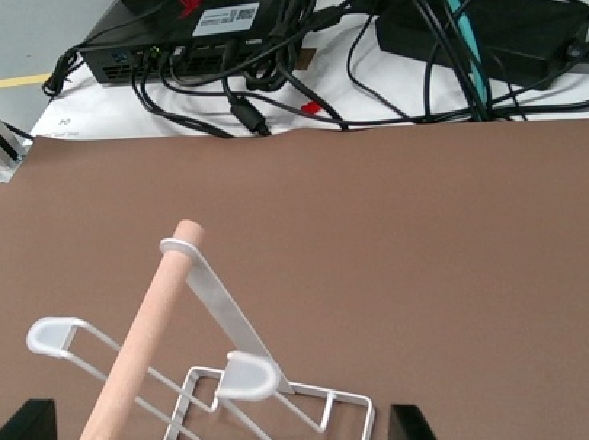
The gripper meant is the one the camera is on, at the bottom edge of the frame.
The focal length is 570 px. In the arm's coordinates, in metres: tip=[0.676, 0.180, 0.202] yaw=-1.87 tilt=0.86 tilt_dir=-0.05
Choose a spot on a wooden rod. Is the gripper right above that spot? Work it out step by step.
Wooden rod: pixel (149, 324)
Going straight down, the gripper lands: below the image
Gap right in the image ~ -0.044 m
Gap up in the image ~ 0.062 m
Image right, in the arm's axes = (cos(yaw), sin(yaw)) = (cos(-1.87), sin(-1.87)) = (-0.295, -0.956)
Image up, in the arm's axes = (-sin(yaw), cos(yaw)) = (0.956, -0.295)
Move = gap right * image right + gap up * image up = -0.044 * (-0.295, -0.956) + 0.062 * (0.956, -0.295) = (0.072, 0.024) m
Target = tip + move = (0.676, 0.180) + (0.072, 0.024) = (0.748, 0.204) m
Length of the move = sqrt(0.072**2 + 0.024**2) = 0.076 m
Lined up (within 0.02 m)? 0.076 >= 0.02, so no
